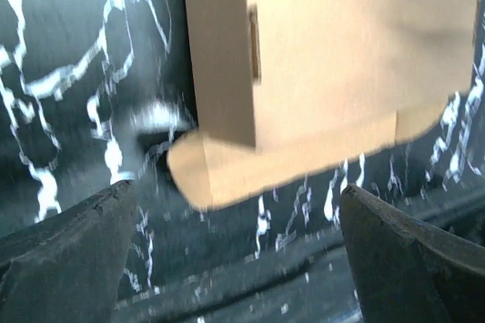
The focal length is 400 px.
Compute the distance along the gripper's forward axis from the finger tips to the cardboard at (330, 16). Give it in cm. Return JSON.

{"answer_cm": 7.9}

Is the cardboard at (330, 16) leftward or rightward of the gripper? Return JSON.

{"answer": "right"}

